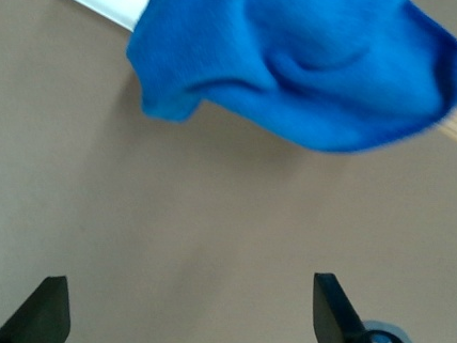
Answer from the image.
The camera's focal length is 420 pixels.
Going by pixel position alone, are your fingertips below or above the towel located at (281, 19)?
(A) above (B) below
(B)
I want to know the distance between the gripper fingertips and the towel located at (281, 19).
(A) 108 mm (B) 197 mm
(A)
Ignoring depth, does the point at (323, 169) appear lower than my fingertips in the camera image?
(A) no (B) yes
(A)
